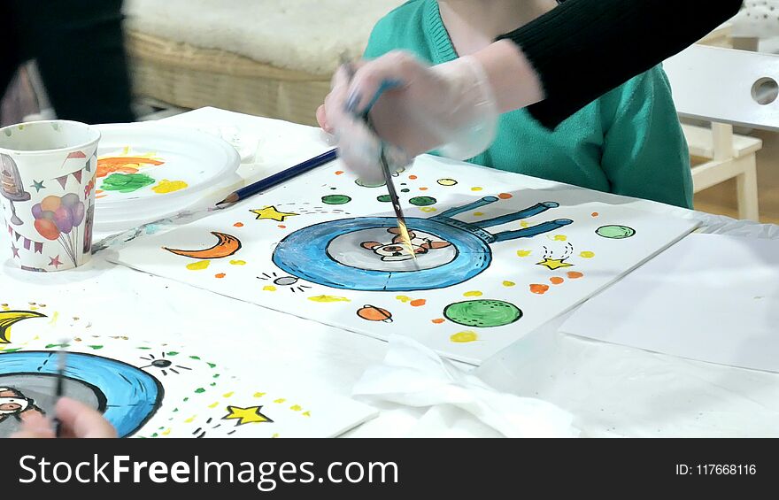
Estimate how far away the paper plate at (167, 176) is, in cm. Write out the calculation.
Edges: (96, 174), (236, 174)
Physical size across the line of sight ≈ 15.1 cm
Apparent size = 236 − 96 = 140 px
Focal length ≈ 910 px
Depth = focal length × physical size / apparent size = 910 × 15.1 / 140 = 98.2 cm
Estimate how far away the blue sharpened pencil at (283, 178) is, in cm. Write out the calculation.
Edges: (215, 205), (336, 154)
Physical size across the line of sight ≈ 13.8 cm
Apparent size = √((336 − 215)² + (205 − 154)²) = 131 px
Depth = focal length × physical size / apparent size = 910 × 13.8 / 131 = 95.9 cm
